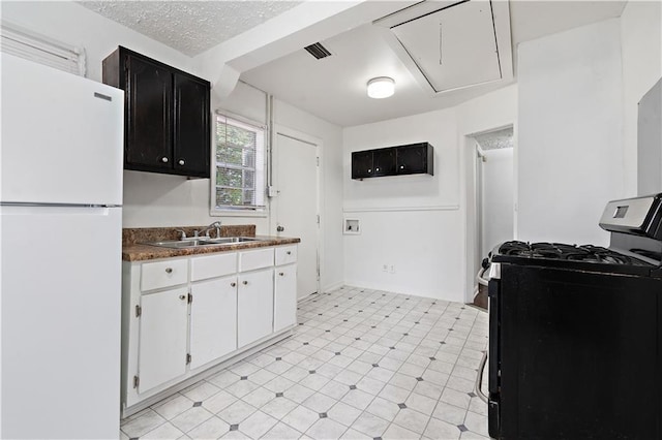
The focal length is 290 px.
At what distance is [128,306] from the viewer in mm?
1684

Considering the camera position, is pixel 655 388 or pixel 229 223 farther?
pixel 229 223

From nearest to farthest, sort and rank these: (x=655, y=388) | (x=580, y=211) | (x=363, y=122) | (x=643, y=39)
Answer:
1. (x=655, y=388)
2. (x=643, y=39)
3. (x=580, y=211)
4. (x=363, y=122)

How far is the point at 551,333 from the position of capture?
107cm

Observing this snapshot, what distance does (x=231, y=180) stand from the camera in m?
3.08

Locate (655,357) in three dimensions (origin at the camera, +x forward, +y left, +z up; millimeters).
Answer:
(942, -1048, -446)

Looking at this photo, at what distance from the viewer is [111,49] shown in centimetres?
212

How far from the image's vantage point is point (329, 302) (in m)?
3.94

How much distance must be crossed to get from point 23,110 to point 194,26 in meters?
1.44

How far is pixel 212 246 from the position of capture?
2.16m

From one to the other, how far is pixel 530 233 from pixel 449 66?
1.69m

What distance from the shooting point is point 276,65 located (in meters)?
2.82

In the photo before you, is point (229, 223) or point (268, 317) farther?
point (229, 223)

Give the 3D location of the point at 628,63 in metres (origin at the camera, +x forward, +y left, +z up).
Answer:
(1.97, -2.01, 1.06)

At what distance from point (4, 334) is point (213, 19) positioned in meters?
2.16

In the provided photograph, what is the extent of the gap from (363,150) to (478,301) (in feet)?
9.10

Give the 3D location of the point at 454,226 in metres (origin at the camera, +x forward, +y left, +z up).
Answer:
(3.93, -1.67, -0.09)

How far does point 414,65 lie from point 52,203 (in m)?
2.83

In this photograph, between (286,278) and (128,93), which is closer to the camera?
(128,93)

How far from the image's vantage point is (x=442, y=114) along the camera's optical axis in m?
4.03

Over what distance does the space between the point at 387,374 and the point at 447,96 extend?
10.4 ft

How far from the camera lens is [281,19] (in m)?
2.07

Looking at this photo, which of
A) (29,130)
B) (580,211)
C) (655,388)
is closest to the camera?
(655,388)
